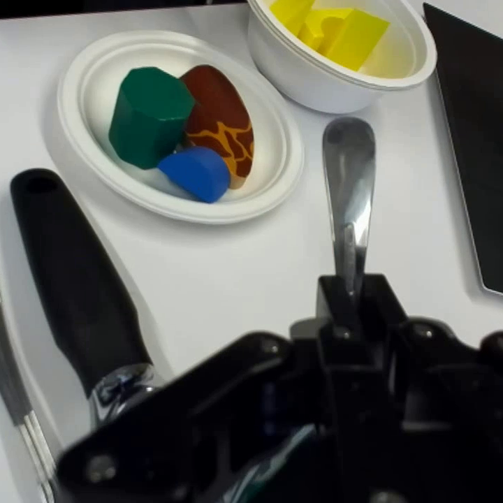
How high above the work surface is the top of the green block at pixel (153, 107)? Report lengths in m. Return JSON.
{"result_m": 0.041}
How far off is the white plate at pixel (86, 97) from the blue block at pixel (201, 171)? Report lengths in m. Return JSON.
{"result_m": 0.084}
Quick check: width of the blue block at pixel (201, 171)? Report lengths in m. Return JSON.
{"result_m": 0.036}
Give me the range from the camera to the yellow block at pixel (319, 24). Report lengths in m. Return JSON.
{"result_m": 0.387}
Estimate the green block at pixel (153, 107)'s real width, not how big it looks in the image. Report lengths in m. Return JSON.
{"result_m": 0.038}
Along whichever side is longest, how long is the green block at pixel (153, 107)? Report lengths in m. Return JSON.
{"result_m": 0.053}
